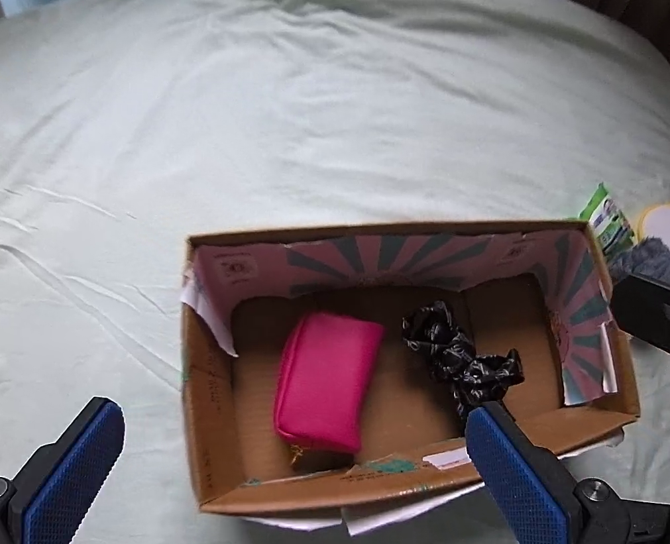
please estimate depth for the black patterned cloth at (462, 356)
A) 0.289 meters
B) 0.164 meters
A
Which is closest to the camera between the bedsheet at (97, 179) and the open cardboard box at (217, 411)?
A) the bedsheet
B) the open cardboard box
B
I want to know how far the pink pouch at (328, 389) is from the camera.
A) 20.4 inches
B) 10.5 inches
B
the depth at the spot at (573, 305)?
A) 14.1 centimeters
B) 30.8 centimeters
B
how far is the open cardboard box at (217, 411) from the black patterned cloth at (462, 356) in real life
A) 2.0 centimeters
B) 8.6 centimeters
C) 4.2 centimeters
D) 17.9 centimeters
D
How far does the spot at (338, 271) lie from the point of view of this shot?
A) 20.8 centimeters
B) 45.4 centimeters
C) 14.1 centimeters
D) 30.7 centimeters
D
